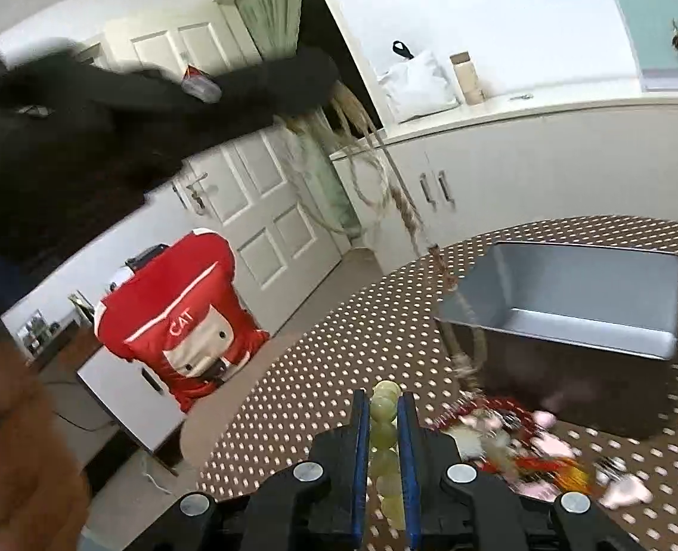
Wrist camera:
How long would a straight line from pixel (244,22) to pixel (501,115) be? Measure in cm. Answer in a sentence.
Between pixel (244,22) and pixel (501,115), the distance is 197.3 cm.
Which lies at a shorter distance from the camera: pixel (469,29) or pixel (256,74)? Answer in a sentence.
Comparing how far pixel (469,29) and pixel (256,74) are from the camera, the nearer is pixel (256,74).
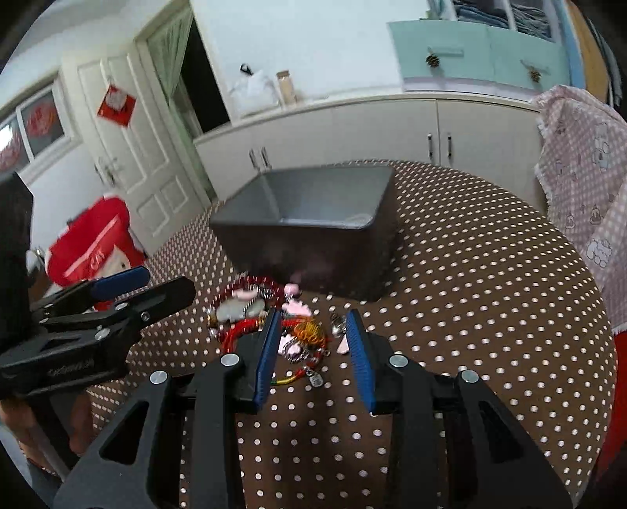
How long would a straight line from pixel (130,306) to pixel (446,96) be? Measure in cm. Answer in a sentence.
Between pixel (130,306) and pixel (446,96), the distance is 88.0 cm.
Which lies at a shorter distance from the camera: pixel (302,147) or pixel (173,269)? Answer in a sentence.
Comparing how far pixel (302,147) and pixel (173,269) are from the camera, the nearer is pixel (173,269).
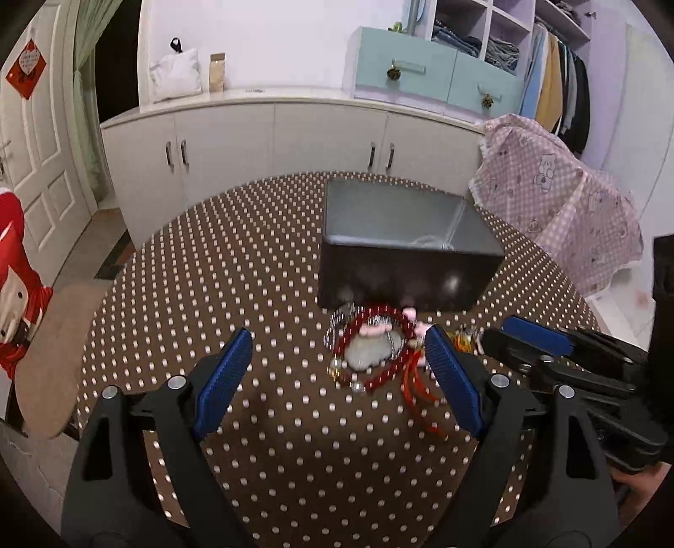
How long would a straight line from pixel (292,361) to pixel (379,223) be? Measure in cm. Answer in a sentence.
Between pixel (292,361) and pixel (379,223), the distance is 11.0 cm.
Which lies at a shorter distance from the camera: pixel (292,361) or pixel (374,436)? Answer in a sentence.
Comparing how far pixel (292,361) and pixel (374,436) are from the camera, the nearer is pixel (374,436).
